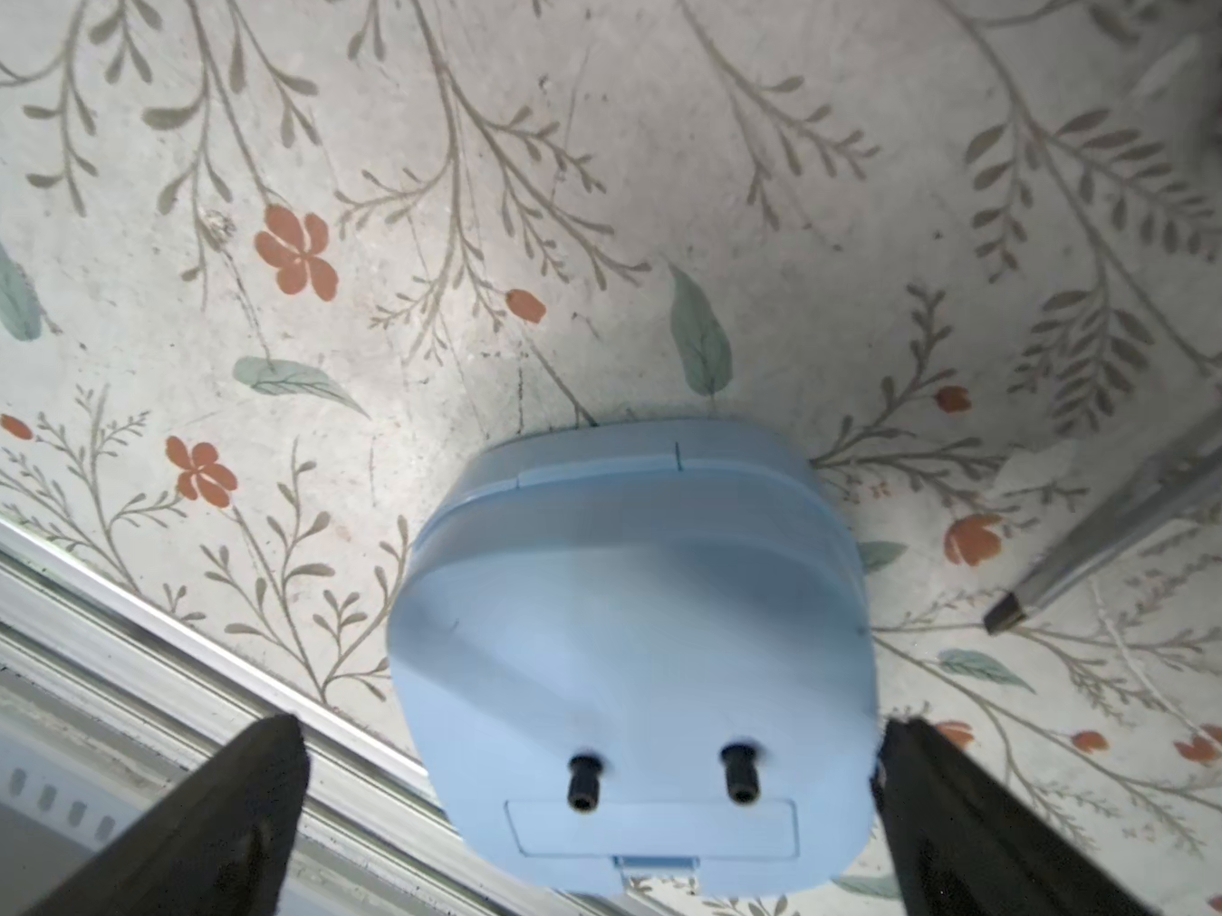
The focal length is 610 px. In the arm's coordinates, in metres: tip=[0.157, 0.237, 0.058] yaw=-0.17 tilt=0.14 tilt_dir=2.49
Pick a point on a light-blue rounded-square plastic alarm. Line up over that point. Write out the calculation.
Light-blue rounded-square plastic alarm: pixel (631, 650)
Going straight down, the gripper lands at: (611, 667)
Error right in the picture ≈ 0.003 m
Error up in the picture ≈ 0.004 m
Picture right, in the arm's axes = (cos(yaw), sin(yaw)) = (cos(-0.17), sin(-0.17)) = (0.986, -0.169)
Picture up, in the arm's axes = (-sin(yaw), cos(yaw)) = (0.169, 0.986)
Move = error right × picture right + error up × picture up = 0.003 × (0.986, -0.169) + 0.004 × (0.169, 0.986) = (0.004, 0.003) m
New position = tip + move = (0.157, 0.237) + (0.004, 0.003) = (0.161, 0.240) m
Length of the move = √(0.004² + 0.003²) = 0.005 m
Lined up before the move (within 0.02 m)? 0.005 < 0.02, so yes
